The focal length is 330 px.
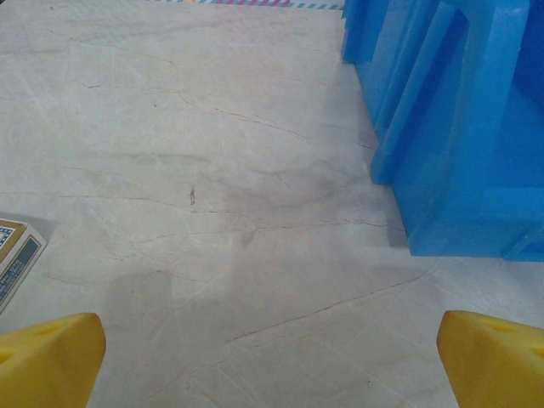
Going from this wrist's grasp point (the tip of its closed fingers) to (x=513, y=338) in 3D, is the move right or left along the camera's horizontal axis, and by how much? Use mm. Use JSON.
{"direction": "right", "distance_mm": 53}

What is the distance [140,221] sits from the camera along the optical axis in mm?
177

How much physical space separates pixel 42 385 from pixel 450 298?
0.16 metres

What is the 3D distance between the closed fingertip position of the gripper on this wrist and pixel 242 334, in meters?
0.06

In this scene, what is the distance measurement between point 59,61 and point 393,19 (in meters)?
0.26

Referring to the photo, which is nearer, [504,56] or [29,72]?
[504,56]

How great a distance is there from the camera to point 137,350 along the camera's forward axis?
138mm

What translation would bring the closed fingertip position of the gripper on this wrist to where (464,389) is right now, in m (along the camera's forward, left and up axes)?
(-0.010, -0.048, -0.011)

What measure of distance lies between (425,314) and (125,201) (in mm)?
164

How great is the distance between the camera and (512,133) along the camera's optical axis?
231 millimetres

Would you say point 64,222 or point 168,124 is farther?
point 168,124

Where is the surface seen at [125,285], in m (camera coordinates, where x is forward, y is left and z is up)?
(0.156, 0.066, -0.037)

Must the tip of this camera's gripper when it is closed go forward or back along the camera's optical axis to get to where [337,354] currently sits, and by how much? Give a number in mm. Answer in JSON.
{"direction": "forward", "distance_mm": 48}

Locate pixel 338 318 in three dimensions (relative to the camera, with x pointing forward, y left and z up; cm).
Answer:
(15.0, -3.2, -5.1)

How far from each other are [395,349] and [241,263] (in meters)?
0.08

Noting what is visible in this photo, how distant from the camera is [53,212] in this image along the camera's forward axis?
0.588 ft

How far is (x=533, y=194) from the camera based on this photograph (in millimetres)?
125

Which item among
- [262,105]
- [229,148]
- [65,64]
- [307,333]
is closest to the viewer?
[307,333]

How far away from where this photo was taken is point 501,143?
22.5cm

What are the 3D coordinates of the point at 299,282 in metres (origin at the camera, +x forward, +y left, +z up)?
(0.160, -0.015, -0.037)

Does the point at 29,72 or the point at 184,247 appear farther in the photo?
the point at 29,72

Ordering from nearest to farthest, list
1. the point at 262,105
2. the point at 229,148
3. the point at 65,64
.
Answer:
the point at 229,148 → the point at 262,105 → the point at 65,64

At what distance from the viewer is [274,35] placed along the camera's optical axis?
31.0 centimetres

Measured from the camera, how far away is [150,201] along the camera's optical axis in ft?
0.61

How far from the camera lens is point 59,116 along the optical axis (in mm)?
227

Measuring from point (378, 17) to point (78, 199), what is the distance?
21.6 centimetres

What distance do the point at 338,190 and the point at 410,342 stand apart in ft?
0.29
